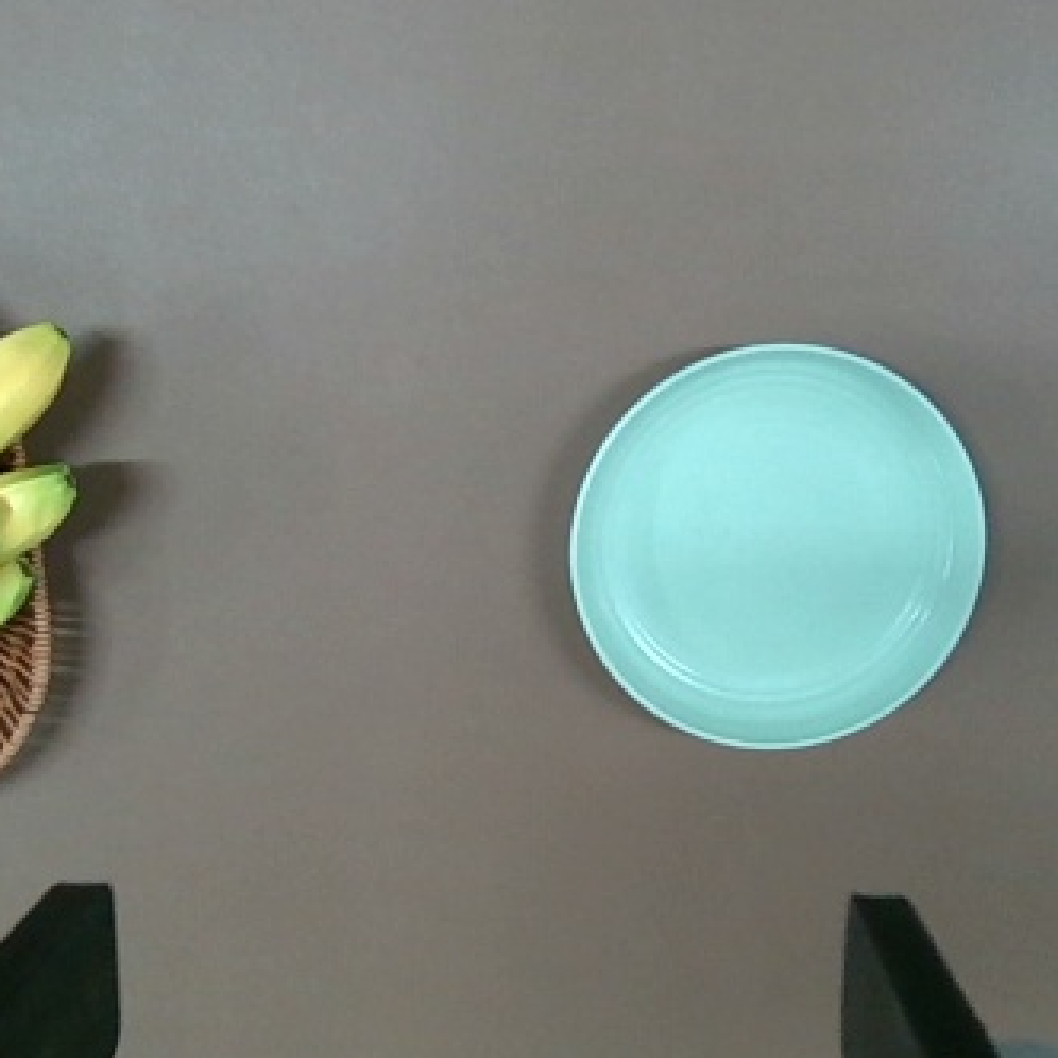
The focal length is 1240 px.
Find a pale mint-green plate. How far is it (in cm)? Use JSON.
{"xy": [782, 508], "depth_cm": 60.4}
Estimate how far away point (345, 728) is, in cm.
62.8
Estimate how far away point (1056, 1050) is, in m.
0.668
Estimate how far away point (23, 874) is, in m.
0.641
